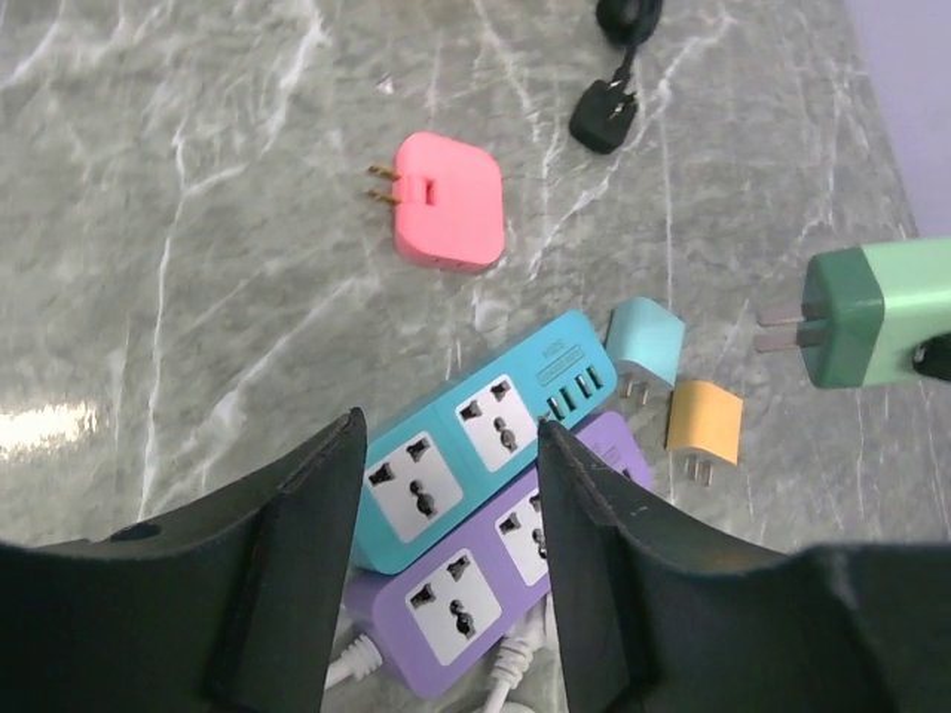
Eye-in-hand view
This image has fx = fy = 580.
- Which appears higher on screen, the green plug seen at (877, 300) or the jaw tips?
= the green plug seen at (877, 300)
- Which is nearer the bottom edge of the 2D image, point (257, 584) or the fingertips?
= point (257, 584)
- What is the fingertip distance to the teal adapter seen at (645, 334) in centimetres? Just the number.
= 20.7
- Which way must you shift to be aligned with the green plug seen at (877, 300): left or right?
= right
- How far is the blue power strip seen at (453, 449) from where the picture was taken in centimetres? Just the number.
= 24.7
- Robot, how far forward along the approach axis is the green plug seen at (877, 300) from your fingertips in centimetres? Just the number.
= 3.0
